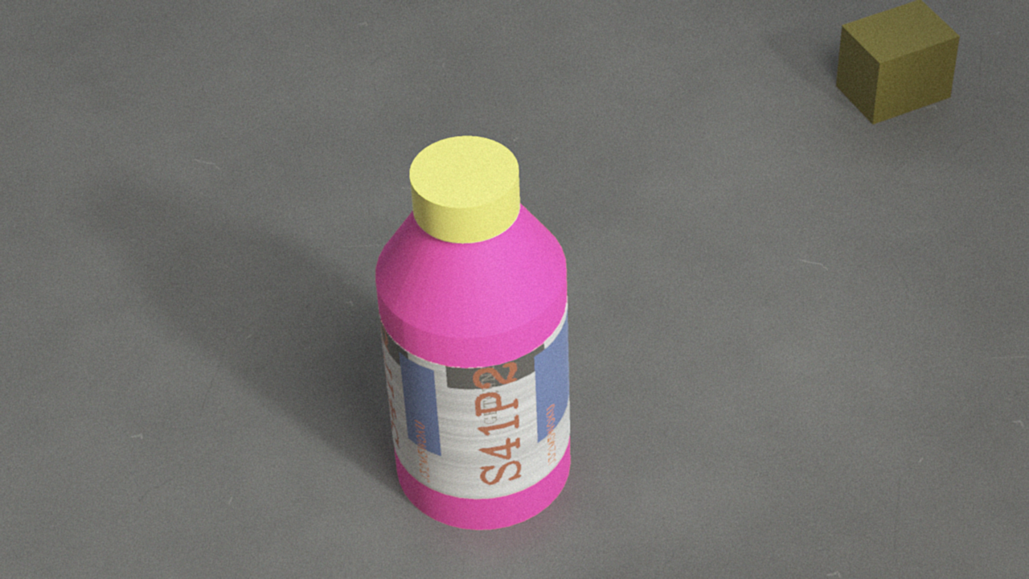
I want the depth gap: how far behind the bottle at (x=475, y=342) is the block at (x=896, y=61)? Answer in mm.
173 mm
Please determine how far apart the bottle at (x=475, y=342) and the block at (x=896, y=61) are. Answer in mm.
249 mm
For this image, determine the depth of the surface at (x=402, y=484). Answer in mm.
630 mm
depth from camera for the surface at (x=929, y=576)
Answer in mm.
601 mm
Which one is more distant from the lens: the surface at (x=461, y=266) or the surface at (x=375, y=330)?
The surface at (x=375, y=330)
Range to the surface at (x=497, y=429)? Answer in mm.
588 mm
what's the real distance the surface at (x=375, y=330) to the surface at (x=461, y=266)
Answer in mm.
133 mm
